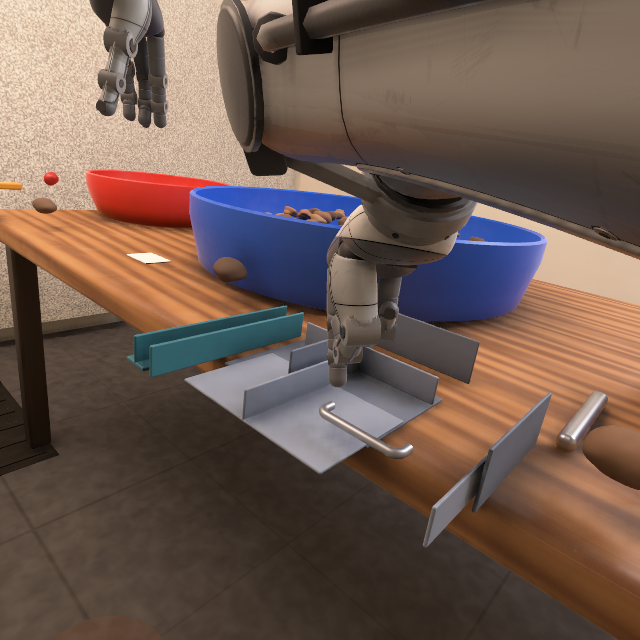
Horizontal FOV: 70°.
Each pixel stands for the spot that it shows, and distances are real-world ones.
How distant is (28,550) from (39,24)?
6.096ft

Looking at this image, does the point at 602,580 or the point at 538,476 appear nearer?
the point at 602,580

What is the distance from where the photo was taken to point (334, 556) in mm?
1168

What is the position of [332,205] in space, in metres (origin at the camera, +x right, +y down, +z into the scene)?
(0.037, -0.337, 1.337)

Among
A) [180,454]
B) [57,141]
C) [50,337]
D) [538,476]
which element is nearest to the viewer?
[538,476]

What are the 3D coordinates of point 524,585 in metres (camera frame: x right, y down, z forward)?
(0.520, 0.676, 1.155)

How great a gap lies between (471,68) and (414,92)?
0.052 feet

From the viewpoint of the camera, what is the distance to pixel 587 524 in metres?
0.334

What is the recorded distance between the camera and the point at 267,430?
38.7cm

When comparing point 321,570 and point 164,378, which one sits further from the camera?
point 164,378

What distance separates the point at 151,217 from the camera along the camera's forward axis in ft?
4.072

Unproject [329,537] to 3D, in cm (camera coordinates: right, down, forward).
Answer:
(2.6, 58.7, 122.6)

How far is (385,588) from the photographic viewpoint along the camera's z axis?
1.097m

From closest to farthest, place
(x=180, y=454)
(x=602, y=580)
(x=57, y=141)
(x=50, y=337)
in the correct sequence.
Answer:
(x=602, y=580)
(x=180, y=454)
(x=57, y=141)
(x=50, y=337)

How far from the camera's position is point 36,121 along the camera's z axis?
1839mm

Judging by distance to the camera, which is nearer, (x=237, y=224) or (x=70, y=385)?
(x=237, y=224)

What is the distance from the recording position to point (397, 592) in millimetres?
1091

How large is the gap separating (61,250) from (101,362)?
123.9 cm

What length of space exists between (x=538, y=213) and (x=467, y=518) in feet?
1.121

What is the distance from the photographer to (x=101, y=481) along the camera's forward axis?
4.328 feet

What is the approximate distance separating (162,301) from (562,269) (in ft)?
6.136

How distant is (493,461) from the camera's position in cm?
32.3

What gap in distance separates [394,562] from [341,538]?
14.9 cm
